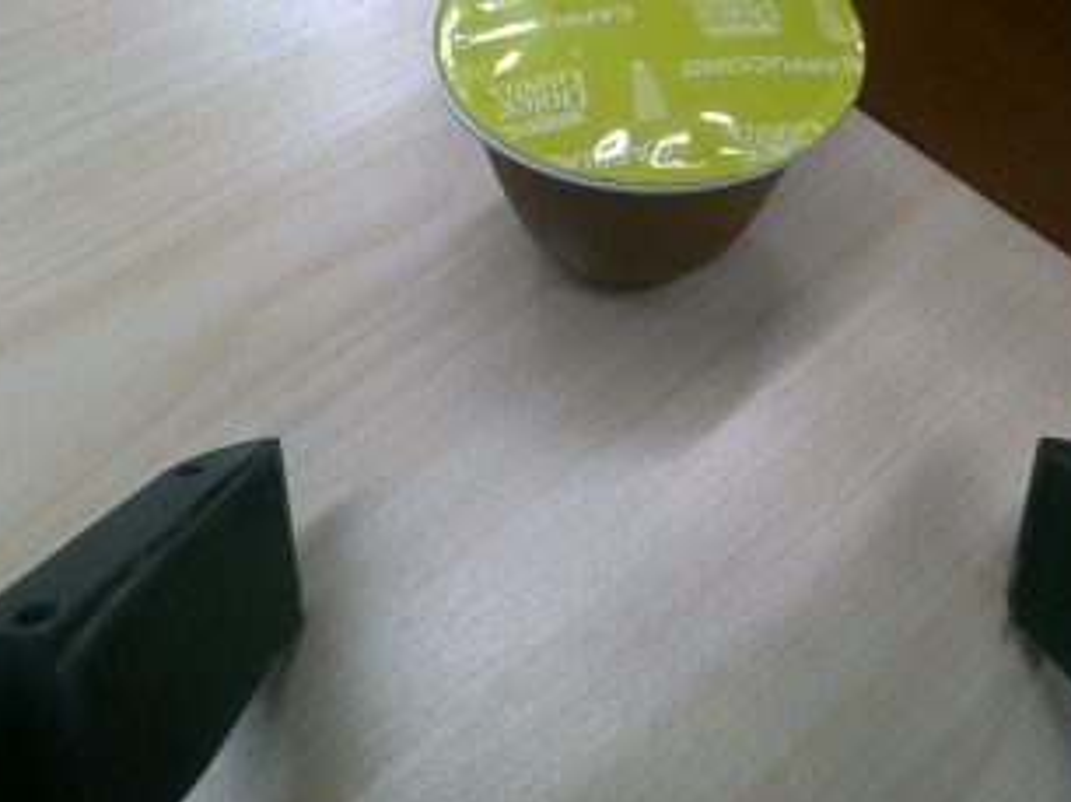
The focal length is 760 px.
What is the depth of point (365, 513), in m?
0.108
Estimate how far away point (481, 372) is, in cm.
11.8
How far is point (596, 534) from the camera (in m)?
0.106
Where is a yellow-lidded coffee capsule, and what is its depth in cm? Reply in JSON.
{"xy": [673, 96], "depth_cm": 9.0}
